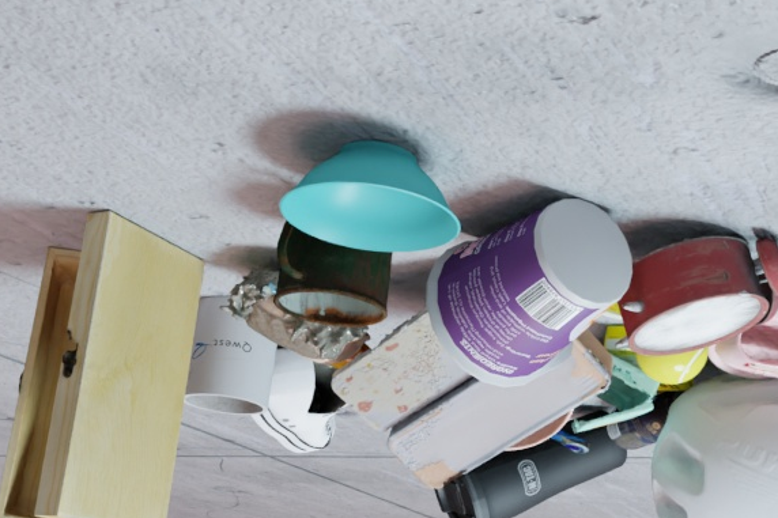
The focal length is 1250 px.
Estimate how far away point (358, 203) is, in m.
0.824
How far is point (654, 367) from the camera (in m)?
1.214
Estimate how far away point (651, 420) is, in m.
1.359
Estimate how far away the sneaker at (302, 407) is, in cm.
140.3
